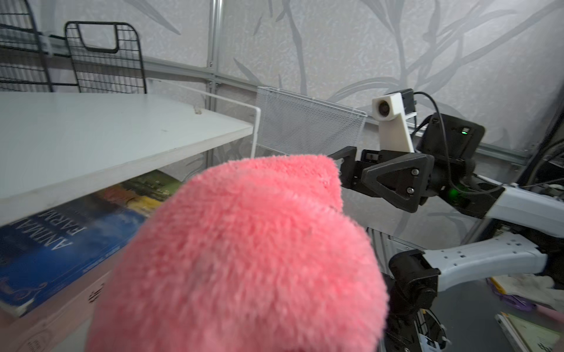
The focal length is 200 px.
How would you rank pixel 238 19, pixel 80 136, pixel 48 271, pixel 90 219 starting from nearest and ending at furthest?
pixel 80 136
pixel 48 271
pixel 90 219
pixel 238 19

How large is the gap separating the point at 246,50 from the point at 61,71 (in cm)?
52.3

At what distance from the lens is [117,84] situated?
0.492 m

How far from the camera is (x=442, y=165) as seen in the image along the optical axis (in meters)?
0.301

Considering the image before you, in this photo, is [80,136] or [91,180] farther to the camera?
[80,136]

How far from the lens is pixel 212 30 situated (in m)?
0.723

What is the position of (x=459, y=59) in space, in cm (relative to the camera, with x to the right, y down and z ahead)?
(50.6, -31.1, 55.9)

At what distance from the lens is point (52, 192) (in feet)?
0.319

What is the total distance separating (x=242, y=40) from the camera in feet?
2.396

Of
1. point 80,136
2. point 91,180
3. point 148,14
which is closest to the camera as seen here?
point 91,180

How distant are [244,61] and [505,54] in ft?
2.572

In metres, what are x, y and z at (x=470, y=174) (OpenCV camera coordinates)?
(0.284, -0.001, 0.295)

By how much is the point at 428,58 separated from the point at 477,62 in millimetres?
122

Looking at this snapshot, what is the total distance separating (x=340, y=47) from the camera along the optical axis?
2.100 feet

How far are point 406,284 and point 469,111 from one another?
0.524 meters

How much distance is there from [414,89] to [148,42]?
0.779 metres

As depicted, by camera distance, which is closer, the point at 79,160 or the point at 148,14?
the point at 79,160

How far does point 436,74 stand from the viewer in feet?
1.913

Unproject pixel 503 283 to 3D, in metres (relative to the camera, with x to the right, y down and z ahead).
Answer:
(0.654, 0.298, 0.576)

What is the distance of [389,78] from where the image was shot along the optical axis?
62.3cm

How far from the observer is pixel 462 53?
55.2 centimetres

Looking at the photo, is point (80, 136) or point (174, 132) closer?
point (80, 136)

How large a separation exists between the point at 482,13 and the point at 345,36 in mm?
345
